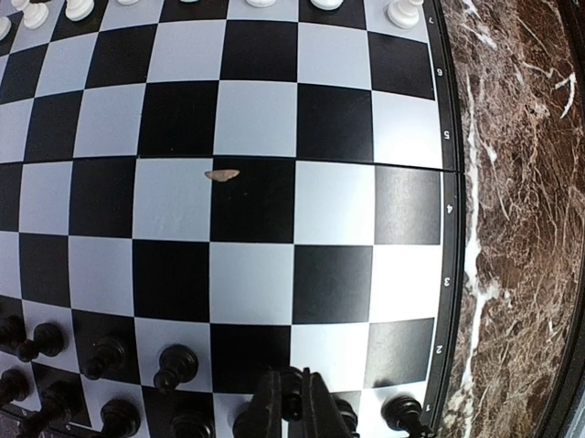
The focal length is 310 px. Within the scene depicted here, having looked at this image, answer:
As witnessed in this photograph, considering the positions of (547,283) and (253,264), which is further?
(547,283)

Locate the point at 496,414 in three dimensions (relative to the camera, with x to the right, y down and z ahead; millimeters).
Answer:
(136, 125, 142)

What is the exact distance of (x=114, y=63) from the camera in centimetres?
11.3

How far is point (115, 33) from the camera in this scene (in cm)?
11.3

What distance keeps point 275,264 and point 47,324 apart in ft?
0.35

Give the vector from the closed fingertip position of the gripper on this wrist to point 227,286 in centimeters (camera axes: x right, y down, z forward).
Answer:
(-2.4, -2.9, 2.3)

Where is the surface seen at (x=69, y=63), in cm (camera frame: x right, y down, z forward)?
(-10.2, -7.4, 11.1)

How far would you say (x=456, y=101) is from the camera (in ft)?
0.41

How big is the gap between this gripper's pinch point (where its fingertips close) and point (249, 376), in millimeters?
30

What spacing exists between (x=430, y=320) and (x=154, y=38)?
0.568 ft

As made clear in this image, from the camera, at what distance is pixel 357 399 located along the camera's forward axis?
4.67 inches

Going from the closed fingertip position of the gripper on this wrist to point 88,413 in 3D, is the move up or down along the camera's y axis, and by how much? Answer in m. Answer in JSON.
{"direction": "down", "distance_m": 0.038}

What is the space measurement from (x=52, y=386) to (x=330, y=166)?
0.539 ft

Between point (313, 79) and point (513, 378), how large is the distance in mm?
206

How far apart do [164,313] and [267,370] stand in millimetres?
47

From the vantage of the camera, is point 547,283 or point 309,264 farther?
point 547,283

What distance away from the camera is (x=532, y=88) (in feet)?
0.48

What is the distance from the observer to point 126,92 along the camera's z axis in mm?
113

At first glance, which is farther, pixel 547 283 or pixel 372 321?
pixel 547 283

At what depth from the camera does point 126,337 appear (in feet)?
0.37

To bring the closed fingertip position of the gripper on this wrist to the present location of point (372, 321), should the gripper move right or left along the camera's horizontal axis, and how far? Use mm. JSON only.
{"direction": "right", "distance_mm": 33}

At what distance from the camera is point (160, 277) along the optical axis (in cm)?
11.3

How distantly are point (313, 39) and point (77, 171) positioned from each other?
115mm

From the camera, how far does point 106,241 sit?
0.11 m

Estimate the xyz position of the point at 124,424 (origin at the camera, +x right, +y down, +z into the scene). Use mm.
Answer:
(-68, 87, 102)
